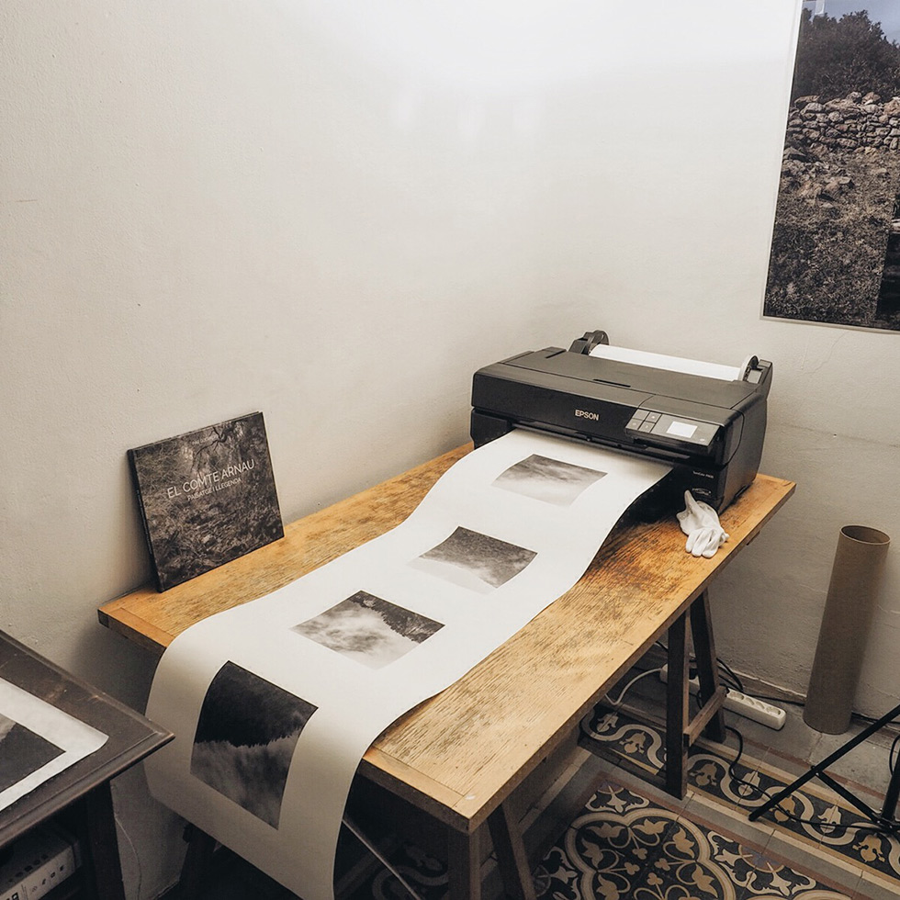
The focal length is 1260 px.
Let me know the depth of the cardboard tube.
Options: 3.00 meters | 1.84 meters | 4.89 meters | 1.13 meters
3.00 meters
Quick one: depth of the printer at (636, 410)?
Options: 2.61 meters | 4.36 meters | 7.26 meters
2.61 meters
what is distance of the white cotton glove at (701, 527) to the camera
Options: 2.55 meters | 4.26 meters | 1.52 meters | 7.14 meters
2.55 meters
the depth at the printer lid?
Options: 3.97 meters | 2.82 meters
2.82 meters
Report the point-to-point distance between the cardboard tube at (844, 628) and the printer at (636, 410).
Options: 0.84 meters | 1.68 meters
0.84 meters
